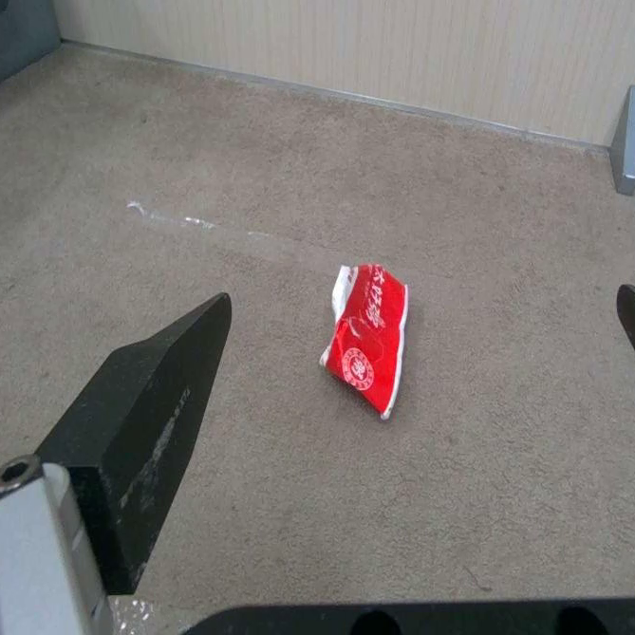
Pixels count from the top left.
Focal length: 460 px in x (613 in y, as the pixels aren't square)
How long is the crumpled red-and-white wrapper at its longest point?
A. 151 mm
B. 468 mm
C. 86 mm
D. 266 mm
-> A.
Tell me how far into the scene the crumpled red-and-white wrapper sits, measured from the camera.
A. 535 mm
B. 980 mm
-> A.
